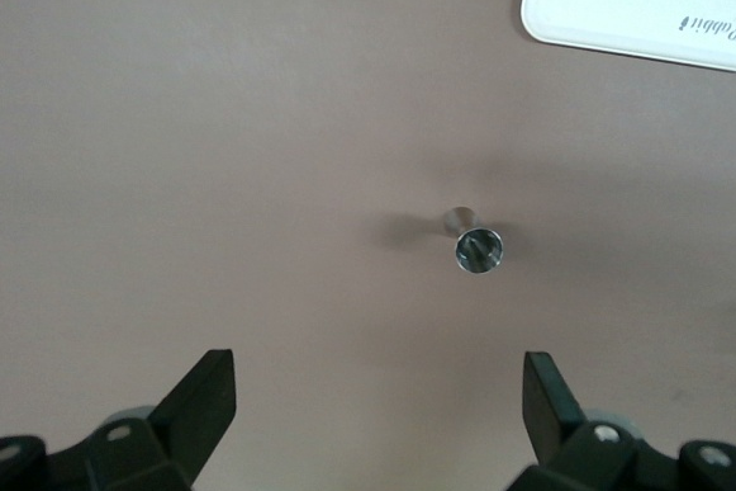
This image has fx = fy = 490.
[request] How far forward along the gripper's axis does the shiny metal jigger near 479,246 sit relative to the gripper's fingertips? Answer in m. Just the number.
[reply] 0.324
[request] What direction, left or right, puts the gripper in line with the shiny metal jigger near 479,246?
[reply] right
